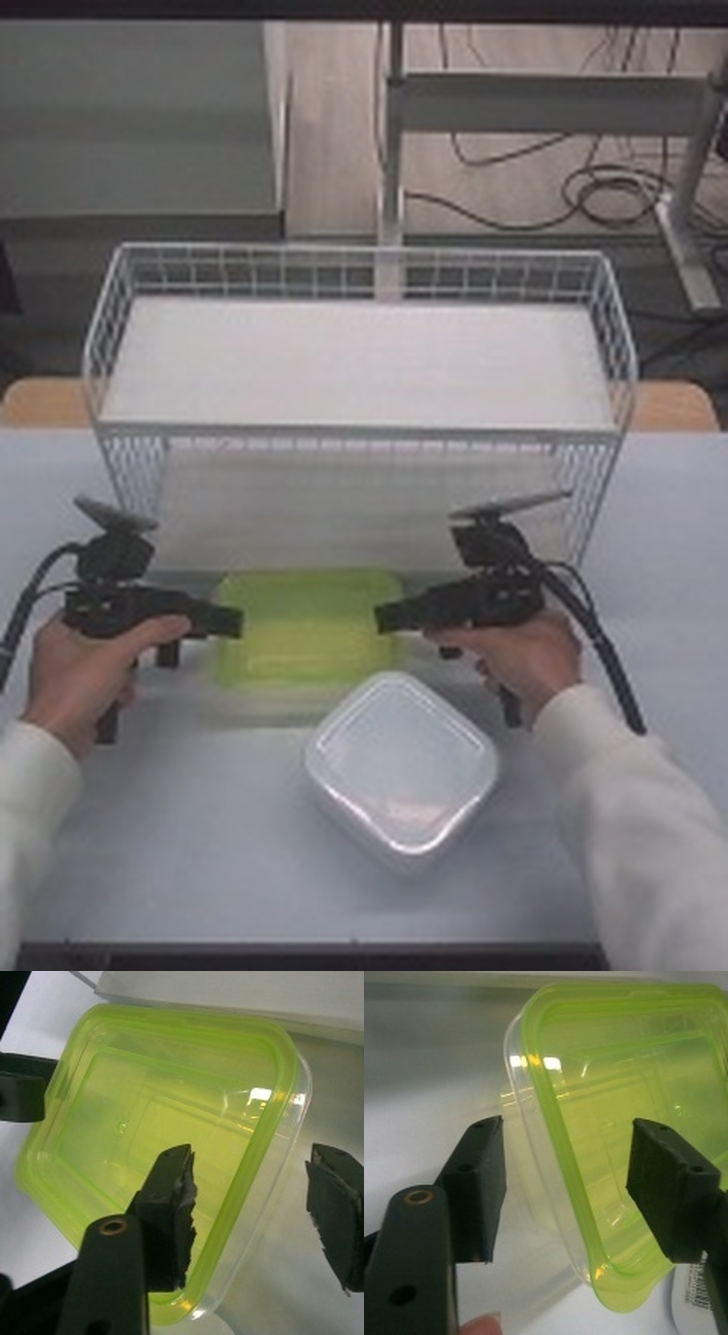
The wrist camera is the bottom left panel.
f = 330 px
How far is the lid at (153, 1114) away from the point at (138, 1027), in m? 0.046 m.
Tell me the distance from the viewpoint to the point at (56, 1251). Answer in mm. 248 mm.
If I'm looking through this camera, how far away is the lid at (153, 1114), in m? 0.189 m.
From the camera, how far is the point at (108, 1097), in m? 0.196 m.
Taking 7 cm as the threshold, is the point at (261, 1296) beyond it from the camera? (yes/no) Yes.
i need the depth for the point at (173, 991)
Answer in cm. 20.3 cm.
